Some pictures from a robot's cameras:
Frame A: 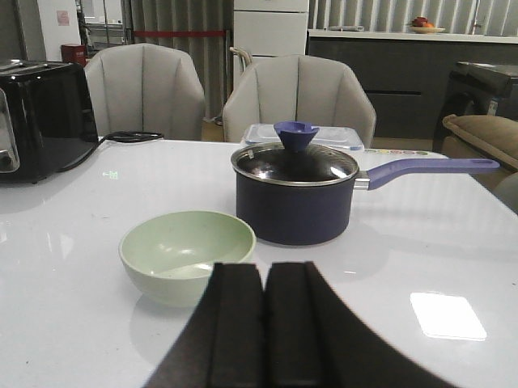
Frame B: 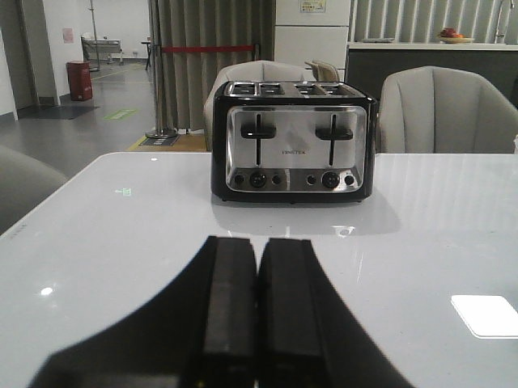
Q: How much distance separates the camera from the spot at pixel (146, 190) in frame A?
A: 65.8 cm, roughly.
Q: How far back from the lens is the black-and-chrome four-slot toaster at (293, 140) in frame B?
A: 61.1 cm from the camera.
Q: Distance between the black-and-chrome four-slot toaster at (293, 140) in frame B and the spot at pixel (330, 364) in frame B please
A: It's about 55.2 cm.
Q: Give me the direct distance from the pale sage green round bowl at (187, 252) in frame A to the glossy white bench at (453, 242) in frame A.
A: Roughly 34.8 cm in a straight line.
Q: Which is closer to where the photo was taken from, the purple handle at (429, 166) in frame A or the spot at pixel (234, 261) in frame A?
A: The spot at pixel (234, 261) in frame A, by the look of it.
